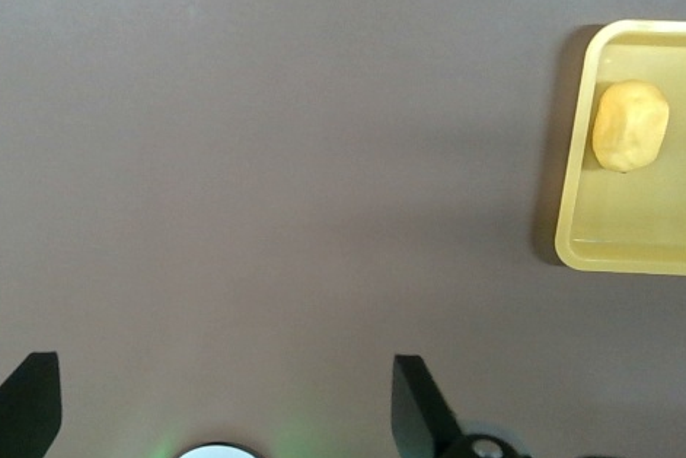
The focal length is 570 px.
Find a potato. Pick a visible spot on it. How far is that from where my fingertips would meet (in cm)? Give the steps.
Where the fingertips would meet: pixel (226, 392), depth: about 16.4 cm
Potato: pixel (631, 126), depth: about 54.3 cm
Forward = object depth - fingertip depth = 54.3 - 16.4 = 37.9 cm
Right of the fingertips: about 36.8 cm
Down from the fingertips: about -11.3 cm
Distance = sqrt(forward^2 + right^2 + down^2) = sqrt(37.9^2 + 36.8^2 + (-11.3)^2) = 54.0 cm
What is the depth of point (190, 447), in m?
0.712
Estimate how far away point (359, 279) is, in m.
0.644
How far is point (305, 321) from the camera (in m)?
0.660
